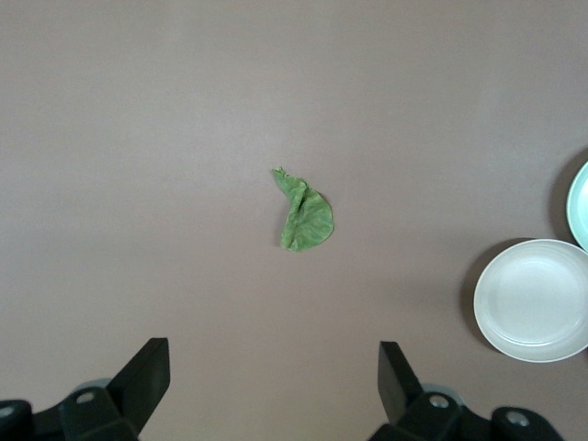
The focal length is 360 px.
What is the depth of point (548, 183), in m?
0.55
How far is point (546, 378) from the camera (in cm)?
58.5
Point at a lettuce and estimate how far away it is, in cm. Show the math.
Position in the image: (306, 216)
Opposite edges: (301, 179), (309, 248)
Span in the image = sqrt((309 - 301)**2 + (248 - 179)**2) = 69 px
Actual span ~ 11.8 cm
Depth = focal length * actual span / span in the image = 360 * 11.8 / 69 = 61.6 cm
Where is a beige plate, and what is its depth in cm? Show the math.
Position in the image: (533, 299)
Opposite edges: (530, 240), (530, 362)
Span in the image = 362 - 240 = 122 px
Actual span ~ 19.7 cm
Depth = focal length * actual span / span in the image = 360 * 19.7 / 122 = 58.1 cm
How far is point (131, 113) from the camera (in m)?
0.62
